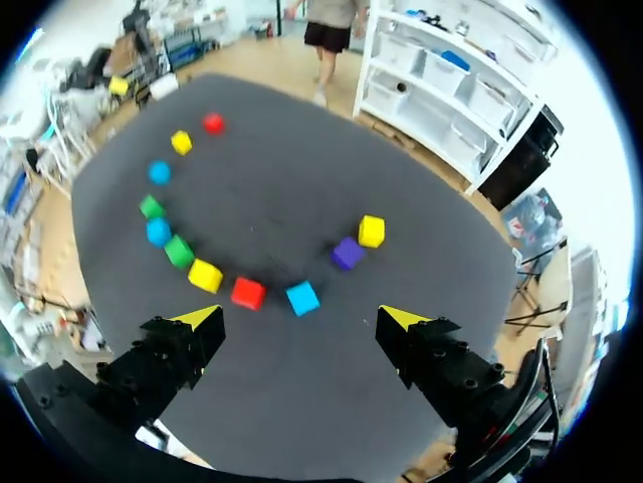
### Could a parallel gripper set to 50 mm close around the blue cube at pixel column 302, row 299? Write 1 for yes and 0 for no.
1

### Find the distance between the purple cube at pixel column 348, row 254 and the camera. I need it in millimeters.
270 mm

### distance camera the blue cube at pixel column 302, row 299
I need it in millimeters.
244 mm

